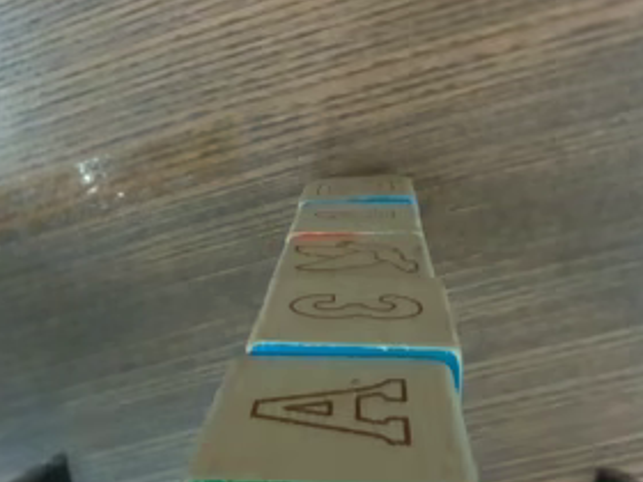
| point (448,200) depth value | 21.7 cm |
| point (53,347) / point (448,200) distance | 13.3 cm |
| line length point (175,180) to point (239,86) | 3.4 cm |
